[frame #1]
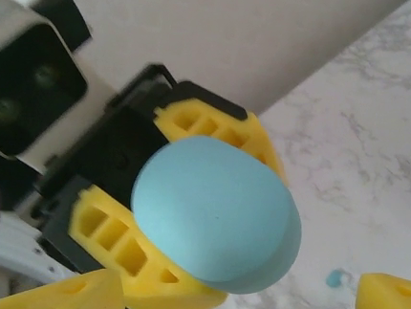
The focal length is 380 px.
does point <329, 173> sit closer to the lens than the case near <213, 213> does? No
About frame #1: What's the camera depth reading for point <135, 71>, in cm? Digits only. 69.5
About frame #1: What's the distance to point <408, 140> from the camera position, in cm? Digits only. 50.9
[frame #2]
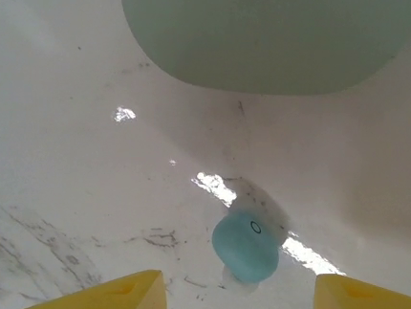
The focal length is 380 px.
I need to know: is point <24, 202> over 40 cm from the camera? No
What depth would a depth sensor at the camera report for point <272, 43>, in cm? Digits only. 7.1
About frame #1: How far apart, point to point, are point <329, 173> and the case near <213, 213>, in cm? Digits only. 48.1
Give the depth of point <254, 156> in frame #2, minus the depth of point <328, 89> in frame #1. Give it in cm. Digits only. -57.2
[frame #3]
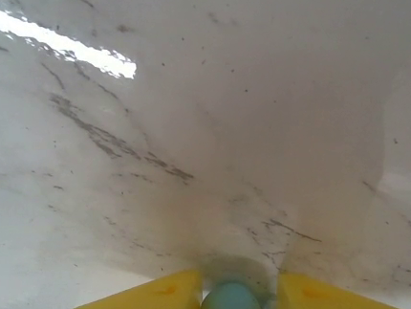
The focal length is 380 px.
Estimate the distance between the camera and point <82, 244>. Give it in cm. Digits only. 9.3
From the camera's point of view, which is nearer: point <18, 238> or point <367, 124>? point <367, 124>
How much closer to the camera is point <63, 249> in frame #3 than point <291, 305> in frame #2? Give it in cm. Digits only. 2.7
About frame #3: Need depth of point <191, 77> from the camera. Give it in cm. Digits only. 6.3
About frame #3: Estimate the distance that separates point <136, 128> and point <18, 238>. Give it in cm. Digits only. 4.7
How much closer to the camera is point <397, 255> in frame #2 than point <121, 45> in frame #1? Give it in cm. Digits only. 56.0
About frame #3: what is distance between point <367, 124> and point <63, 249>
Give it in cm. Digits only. 7.5
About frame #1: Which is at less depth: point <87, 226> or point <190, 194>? point <190, 194>
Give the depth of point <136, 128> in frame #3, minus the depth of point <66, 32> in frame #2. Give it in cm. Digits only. -4.7
